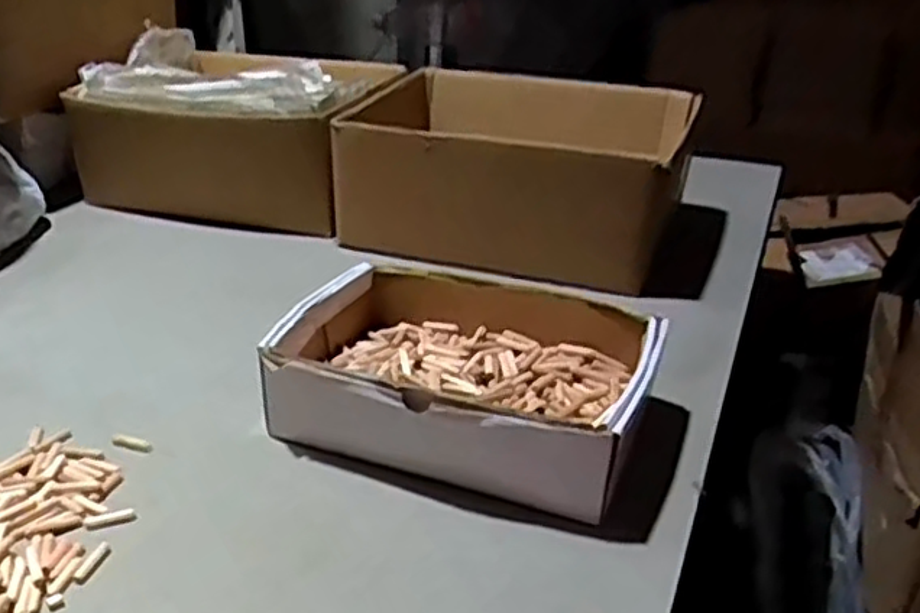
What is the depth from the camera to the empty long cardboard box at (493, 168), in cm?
93.3
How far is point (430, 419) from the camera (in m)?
0.560
